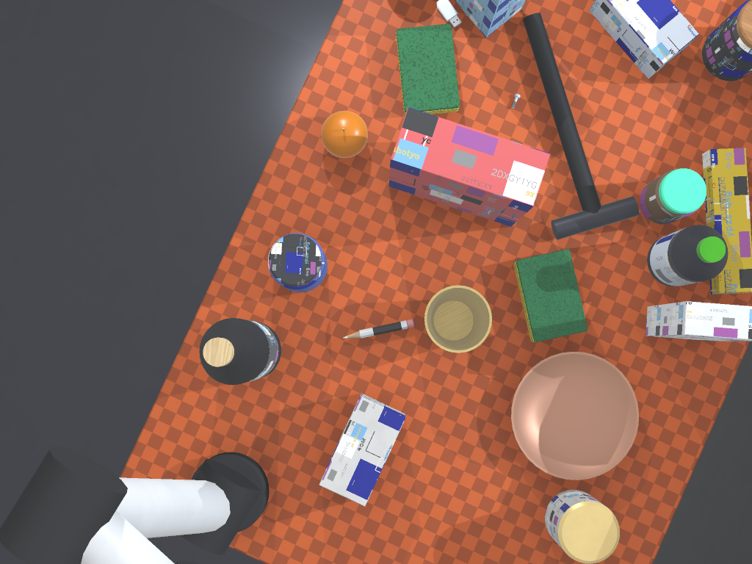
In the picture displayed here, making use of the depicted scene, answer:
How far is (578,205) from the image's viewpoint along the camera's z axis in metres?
1.41

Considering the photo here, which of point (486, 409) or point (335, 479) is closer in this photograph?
point (335, 479)

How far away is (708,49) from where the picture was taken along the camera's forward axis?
138.5 cm

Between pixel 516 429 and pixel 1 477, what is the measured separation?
4.462ft

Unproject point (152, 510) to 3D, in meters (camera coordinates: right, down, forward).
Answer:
(-0.213, 0.218, 1.018)

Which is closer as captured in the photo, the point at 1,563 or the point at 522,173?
the point at 522,173

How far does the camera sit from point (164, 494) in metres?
1.05

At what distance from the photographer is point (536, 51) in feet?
4.58

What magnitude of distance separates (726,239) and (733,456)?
0.61m

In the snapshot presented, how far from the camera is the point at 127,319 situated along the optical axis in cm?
229.7

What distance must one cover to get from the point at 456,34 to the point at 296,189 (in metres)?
0.30

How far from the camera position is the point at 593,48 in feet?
4.65

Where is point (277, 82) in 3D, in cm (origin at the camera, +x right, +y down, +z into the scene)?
(-21.4, -43.4, 232.6)

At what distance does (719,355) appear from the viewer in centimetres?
139.4

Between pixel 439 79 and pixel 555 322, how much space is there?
348 mm

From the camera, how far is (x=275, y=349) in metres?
1.31
